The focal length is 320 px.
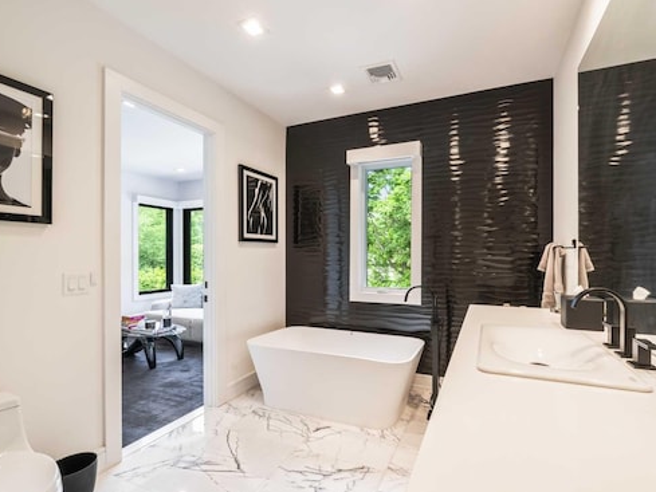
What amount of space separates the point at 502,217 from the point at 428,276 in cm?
83

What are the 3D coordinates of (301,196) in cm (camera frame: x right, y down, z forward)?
(-26, -54, 355)

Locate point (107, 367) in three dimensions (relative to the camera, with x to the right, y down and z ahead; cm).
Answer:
(-125, 71, 201)

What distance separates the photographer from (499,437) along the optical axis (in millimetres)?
562

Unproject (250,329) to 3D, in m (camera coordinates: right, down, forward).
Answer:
(-0.70, 0.79, 3.12)

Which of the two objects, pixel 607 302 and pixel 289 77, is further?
pixel 289 77

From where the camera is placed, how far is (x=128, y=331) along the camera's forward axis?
401 centimetres

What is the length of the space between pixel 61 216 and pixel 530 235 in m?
3.13

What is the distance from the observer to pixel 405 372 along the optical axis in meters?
2.22

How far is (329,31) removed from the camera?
6.80 ft

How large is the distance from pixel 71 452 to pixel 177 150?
12.1 feet

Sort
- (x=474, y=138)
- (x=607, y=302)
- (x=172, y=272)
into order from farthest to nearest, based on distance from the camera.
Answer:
1. (x=172, y=272)
2. (x=474, y=138)
3. (x=607, y=302)

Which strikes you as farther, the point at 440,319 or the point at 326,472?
the point at 440,319

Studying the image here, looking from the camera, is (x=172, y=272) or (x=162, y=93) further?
(x=172, y=272)

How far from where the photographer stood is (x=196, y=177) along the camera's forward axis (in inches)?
238

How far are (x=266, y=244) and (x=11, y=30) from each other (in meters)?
2.11

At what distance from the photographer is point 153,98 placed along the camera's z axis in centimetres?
230

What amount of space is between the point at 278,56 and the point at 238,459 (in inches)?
107

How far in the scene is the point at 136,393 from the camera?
124 inches

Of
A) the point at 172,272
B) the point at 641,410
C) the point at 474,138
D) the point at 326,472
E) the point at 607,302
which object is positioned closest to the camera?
the point at 641,410

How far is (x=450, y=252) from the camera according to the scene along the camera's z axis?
2.79 meters

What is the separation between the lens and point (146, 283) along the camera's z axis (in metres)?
5.91

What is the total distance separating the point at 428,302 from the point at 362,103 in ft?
6.51
